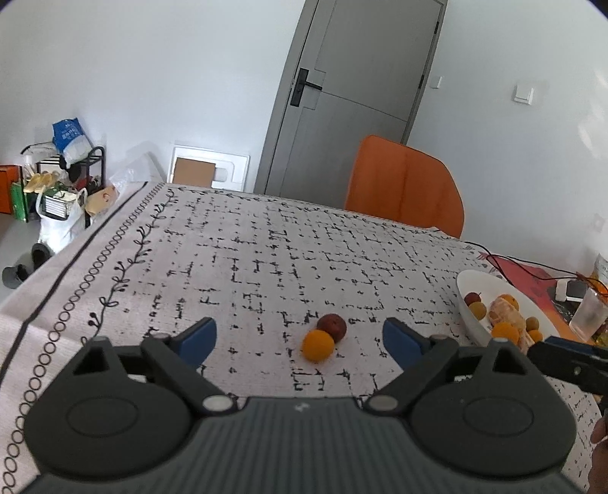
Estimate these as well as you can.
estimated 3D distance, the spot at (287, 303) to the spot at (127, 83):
1.743 m.
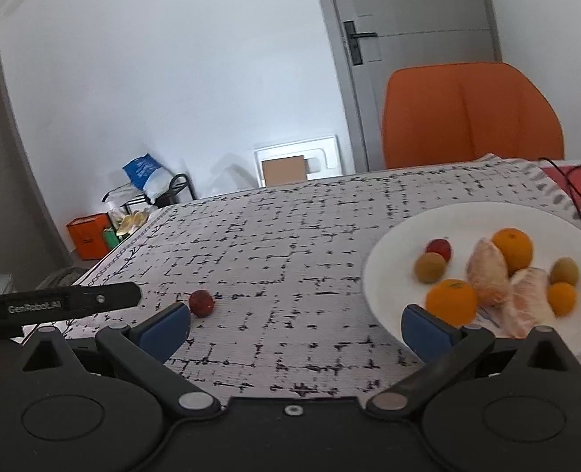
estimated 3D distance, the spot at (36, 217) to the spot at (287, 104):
2.243 m.
